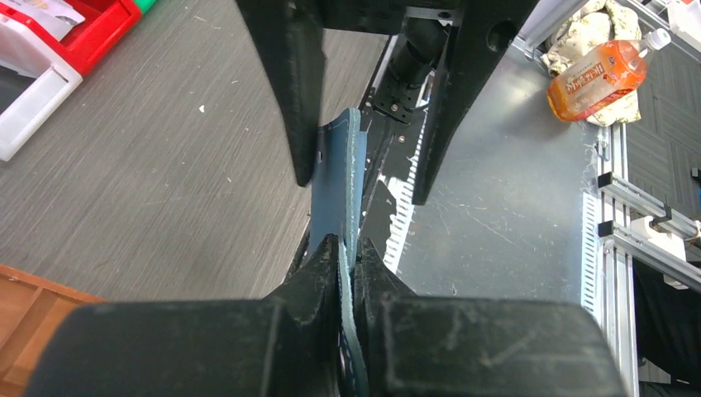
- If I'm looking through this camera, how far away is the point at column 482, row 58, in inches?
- 4.6 in
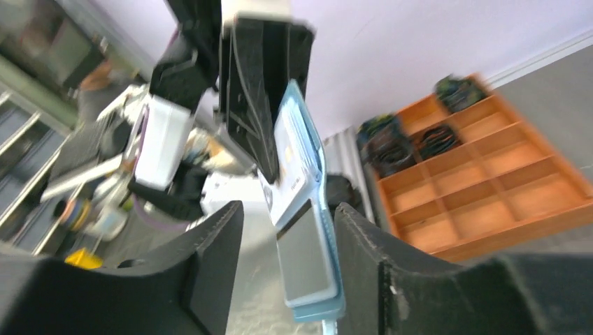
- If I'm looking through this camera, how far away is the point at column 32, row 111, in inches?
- 134.7 in
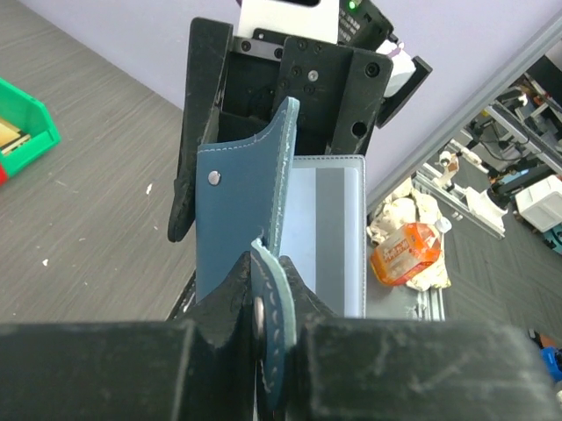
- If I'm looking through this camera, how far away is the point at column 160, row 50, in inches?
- 34.1 in
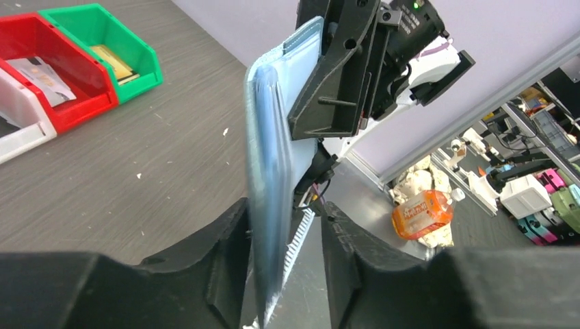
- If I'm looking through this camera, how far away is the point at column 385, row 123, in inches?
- 34.3 in
